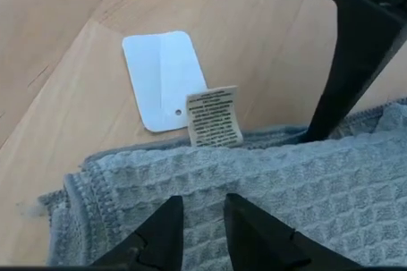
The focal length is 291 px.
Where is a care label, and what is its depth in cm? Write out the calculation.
Position in the image: (213, 117)
Edges: (188, 122), (237, 115)
Span in pixels = sqrt((237 - 188)**2 + (122 - 115)**2) = 49 px
Real span ~ 2.4 cm
Distance from the camera = focal length * real span / span in pixels = 291 * 2.4 / 49 = 14.3 cm
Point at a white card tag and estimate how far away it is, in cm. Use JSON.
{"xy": [162, 79], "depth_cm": 14.2}
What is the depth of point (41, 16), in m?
0.140
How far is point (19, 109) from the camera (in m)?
0.129
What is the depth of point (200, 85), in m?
0.144
